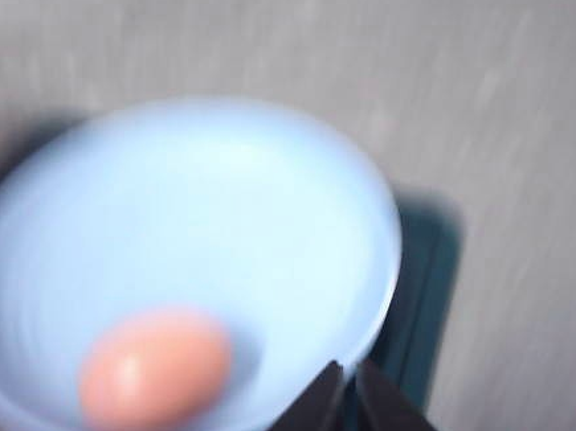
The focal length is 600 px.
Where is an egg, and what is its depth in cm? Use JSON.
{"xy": [155, 372], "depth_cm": 23.0}
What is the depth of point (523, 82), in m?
0.442
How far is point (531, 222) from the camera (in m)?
0.349
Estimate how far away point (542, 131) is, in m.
0.405
